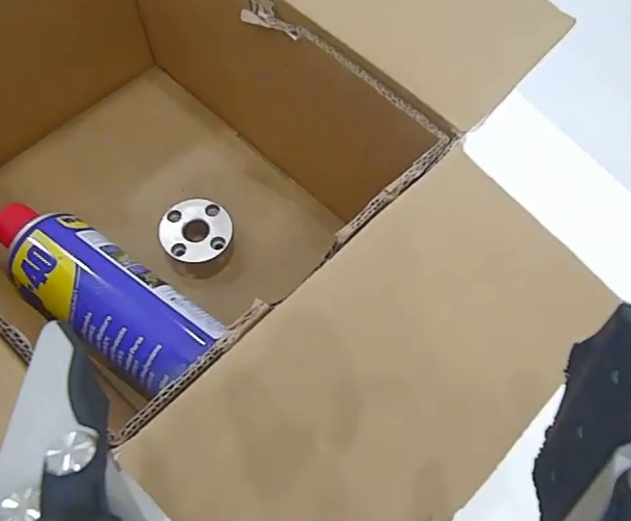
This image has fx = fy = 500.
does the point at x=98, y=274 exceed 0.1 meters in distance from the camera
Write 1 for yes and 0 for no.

1

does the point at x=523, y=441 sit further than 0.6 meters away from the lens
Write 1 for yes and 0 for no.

0

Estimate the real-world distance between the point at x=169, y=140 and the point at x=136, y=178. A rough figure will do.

About 0.05 meters

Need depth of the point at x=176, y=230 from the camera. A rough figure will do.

About 0.39 meters

